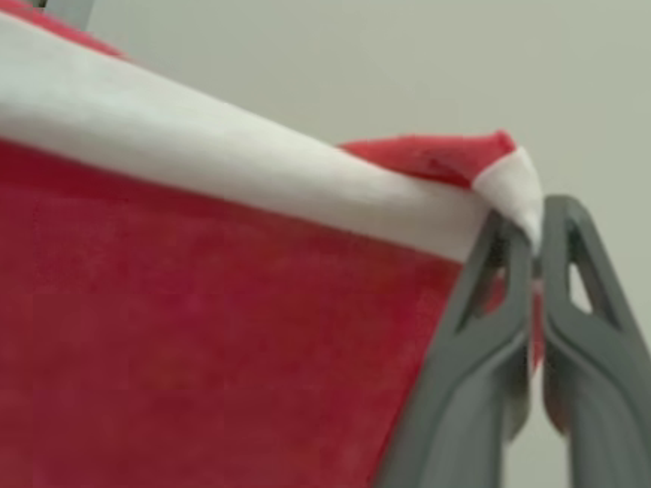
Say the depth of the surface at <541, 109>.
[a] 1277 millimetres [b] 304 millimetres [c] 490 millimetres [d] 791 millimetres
[c] 490 millimetres
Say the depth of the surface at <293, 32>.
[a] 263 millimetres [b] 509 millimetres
[b] 509 millimetres
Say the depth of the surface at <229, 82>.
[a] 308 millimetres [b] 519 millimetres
[b] 519 millimetres
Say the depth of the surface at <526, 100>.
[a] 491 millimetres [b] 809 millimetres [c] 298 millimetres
[a] 491 millimetres
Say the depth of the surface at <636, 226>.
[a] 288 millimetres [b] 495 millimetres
[b] 495 millimetres
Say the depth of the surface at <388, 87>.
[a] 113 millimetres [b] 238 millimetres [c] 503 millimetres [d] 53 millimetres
[c] 503 millimetres
